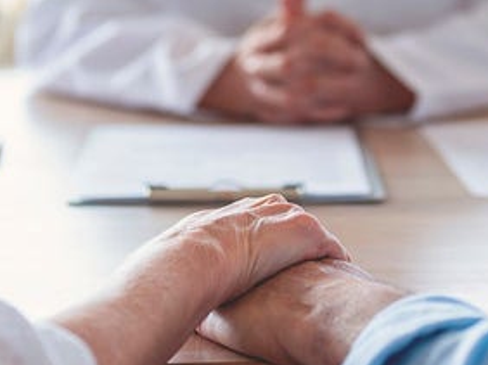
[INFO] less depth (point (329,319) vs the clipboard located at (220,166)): point (329,319)
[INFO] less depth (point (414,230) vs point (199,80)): point (414,230)
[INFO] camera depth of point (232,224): 4.1 feet
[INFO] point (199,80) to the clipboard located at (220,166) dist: 0.7 feet
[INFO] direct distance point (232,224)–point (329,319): 0.3 feet
